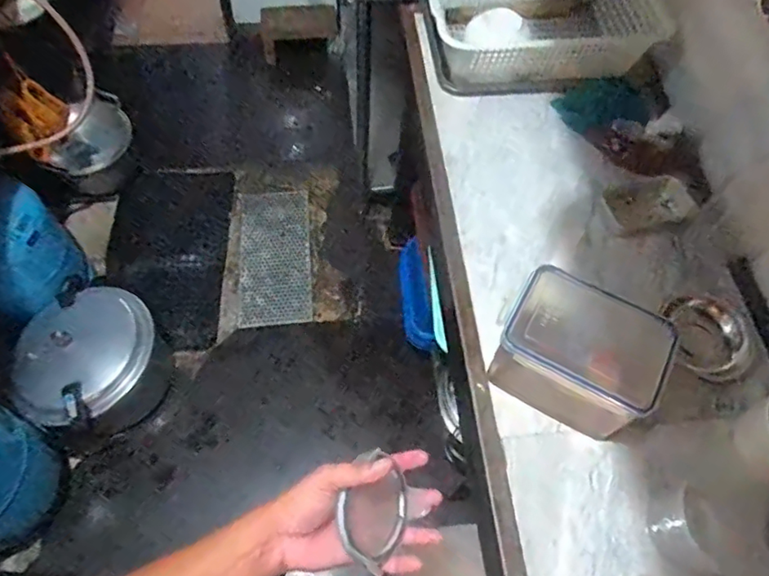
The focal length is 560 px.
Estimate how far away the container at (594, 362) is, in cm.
68.0
